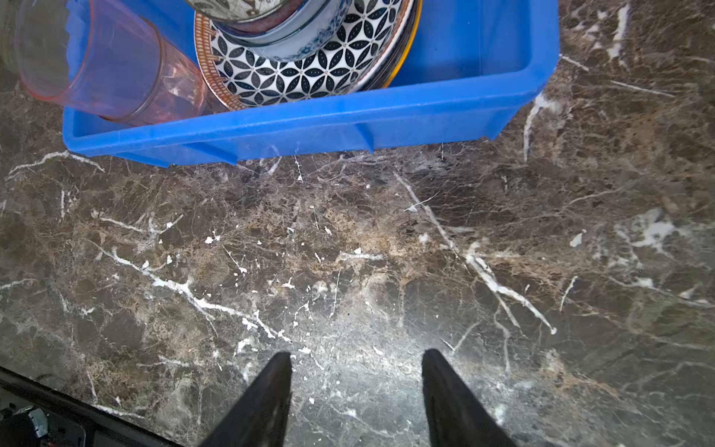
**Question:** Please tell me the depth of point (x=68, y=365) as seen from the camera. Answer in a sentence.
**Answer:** From where the picture was taken, point (x=68, y=365) is about 0.34 m away.

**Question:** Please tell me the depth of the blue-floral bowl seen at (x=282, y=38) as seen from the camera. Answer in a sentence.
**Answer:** From where the picture was taken, the blue-floral bowl seen at (x=282, y=38) is about 0.17 m away.

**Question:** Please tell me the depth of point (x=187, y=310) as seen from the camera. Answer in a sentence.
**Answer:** From where the picture was taken, point (x=187, y=310) is about 0.29 m away.

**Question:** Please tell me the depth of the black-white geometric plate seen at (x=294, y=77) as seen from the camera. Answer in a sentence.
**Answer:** From where the picture was taken, the black-white geometric plate seen at (x=294, y=77) is about 0.23 m away.

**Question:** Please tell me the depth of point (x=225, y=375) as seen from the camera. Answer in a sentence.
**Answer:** From where the picture was taken, point (x=225, y=375) is about 0.27 m away.

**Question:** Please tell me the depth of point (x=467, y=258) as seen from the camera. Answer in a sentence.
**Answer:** From where the picture was taken, point (x=467, y=258) is about 0.21 m away.

